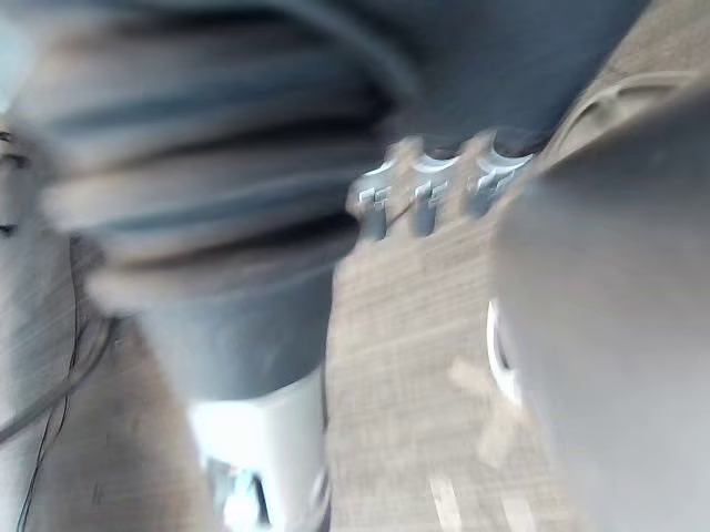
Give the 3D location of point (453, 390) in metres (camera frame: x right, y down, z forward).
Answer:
(0.189, 0.202, 0.605)

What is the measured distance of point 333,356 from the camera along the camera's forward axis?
0.736 meters

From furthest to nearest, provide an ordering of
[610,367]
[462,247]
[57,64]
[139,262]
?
[462,247], [610,367], [139,262], [57,64]

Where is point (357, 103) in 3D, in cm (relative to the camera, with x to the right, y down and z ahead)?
(0.2, -3.4, 6.5)

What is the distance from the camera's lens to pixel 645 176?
114 mm

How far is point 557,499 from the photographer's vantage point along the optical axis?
1.731 feet

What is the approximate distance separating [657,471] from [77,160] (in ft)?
0.506

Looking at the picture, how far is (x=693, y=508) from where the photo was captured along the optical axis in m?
0.076

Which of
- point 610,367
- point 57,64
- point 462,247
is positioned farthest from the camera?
point 462,247

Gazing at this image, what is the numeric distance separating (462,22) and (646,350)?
0.331 ft

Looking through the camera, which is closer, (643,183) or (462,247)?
(643,183)

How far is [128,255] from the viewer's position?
7.8 centimetres

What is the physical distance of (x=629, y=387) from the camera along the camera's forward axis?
0.331ft

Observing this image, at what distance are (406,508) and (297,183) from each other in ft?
2.525

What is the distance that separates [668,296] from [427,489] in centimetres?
67.4

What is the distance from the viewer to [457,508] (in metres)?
0.609

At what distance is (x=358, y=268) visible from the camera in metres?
0.695

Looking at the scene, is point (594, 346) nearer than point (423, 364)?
Yes

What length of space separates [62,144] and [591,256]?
15.9 centimetres

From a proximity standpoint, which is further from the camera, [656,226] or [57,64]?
[656,226]

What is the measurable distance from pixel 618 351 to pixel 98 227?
14.9 centimetres

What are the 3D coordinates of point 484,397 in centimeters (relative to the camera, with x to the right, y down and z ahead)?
(23.4, 20.4, 57.9)

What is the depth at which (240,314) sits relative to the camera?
0.086m
